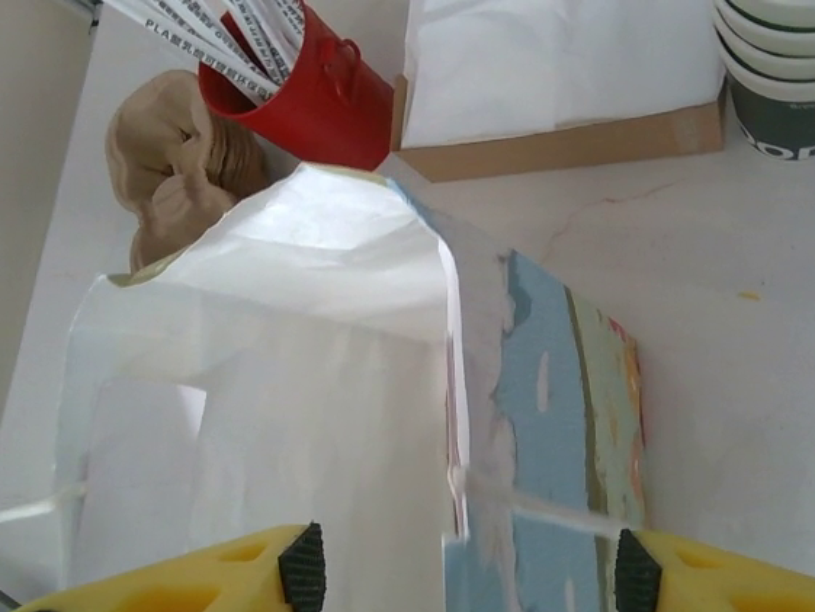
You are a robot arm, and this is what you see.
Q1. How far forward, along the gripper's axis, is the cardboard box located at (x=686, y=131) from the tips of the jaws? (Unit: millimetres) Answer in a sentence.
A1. The cardboard box located at (x=686, y=131) lies ahead of the gripper tips, along the gripper axis, by 280 millimetres.

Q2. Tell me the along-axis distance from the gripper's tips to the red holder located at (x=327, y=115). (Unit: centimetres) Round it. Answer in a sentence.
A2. Along the gripper's pointing direction, the red holder located at (x=327, y=115) lies ahead of the fingertips by 36 centimetres.

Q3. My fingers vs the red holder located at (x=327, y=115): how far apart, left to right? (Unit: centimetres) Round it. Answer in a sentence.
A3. Lining my fingers up with the red holder located at (x=327, y=115) takes a sideways move of 10 centimetres to the left.

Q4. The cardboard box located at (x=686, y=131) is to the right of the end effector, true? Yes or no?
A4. Yes

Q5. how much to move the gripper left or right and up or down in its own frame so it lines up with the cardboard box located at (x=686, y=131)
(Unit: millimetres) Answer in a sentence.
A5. The gripper should go 125 millimetres to the right and 37 millimetres up.

